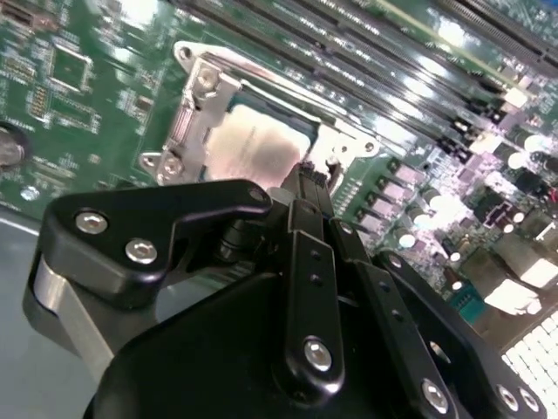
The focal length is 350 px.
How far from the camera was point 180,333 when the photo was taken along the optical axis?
64mm

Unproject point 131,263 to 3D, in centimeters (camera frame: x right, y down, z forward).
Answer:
(-3.0, 1.1, 6.9)

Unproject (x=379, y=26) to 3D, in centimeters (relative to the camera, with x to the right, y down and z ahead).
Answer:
(4.2, -7.4, 14.1)

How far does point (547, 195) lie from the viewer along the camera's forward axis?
6.27 inches

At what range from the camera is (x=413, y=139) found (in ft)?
0.543

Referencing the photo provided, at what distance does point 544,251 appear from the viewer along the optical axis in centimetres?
17.2

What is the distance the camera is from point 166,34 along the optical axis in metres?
0.145

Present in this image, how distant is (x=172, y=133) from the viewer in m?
0.161

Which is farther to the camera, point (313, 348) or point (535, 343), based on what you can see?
point (535, 343)

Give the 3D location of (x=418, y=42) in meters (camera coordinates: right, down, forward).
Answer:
(0.059, -0.069, 0.144)

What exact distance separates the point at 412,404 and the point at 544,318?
0.157 metres

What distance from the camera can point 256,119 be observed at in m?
0.154

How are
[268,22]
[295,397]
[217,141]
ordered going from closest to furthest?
[295,397], [268,22], [217,141]

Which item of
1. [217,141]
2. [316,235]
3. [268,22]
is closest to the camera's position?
[316,235]

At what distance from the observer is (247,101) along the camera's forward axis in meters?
0.154

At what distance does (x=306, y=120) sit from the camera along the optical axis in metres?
0.158

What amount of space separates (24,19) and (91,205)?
10.6 centimetres

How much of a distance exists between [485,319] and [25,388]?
31.8cm

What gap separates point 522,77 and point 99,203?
0.174 meters

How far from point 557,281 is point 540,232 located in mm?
25

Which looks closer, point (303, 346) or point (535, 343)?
point (303, 346)

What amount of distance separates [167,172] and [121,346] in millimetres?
115

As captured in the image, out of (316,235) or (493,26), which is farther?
(493,26)
